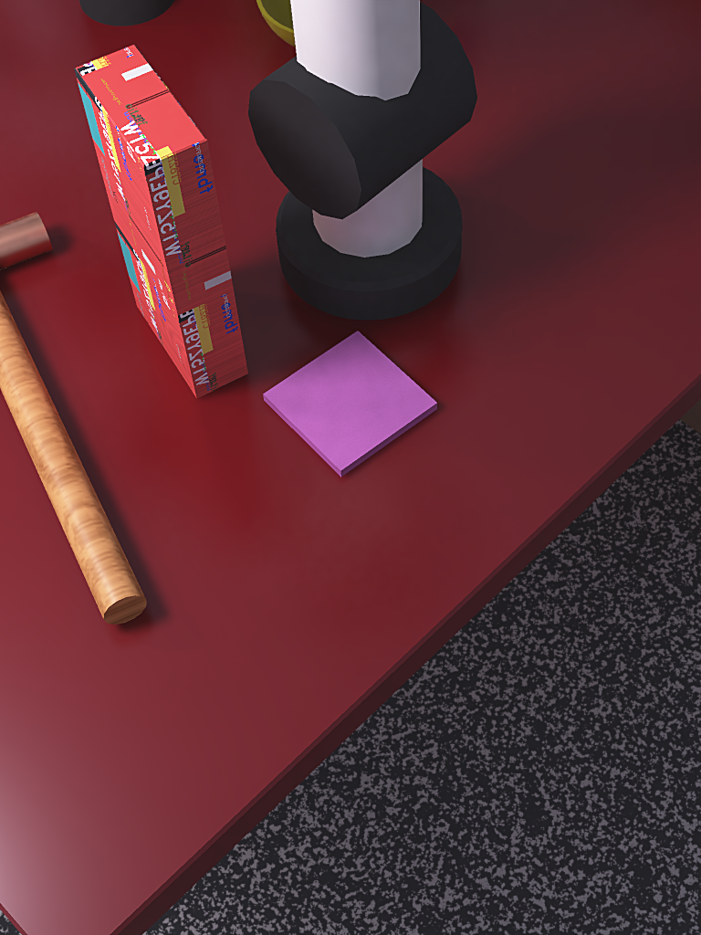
Measured from the camera, the box @ (165, 216) is 28 inches away.
The spot at (119, 9) sits 41 inches from the camera.
A straight line from the box @ (165, 216) to the tile @ (350, 403) would be 7 inches long.
When the spot at (130, 592) and the spot at (13, 2) are compared by distance to the camera, the closer is the spot at (130, 592).
Between the spot at (6, 355) and the spot at (119, 9), the distance is 13 inches.
